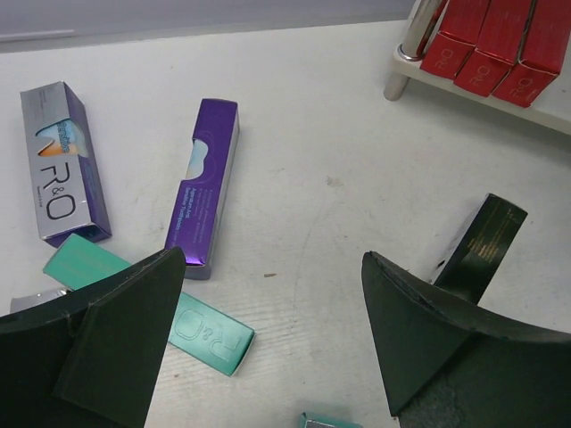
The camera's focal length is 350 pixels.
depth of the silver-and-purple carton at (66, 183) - 33.7 centimetres
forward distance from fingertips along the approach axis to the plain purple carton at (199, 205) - 13.3 centimetres
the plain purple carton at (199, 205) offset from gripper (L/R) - left by 7.5 centimetres
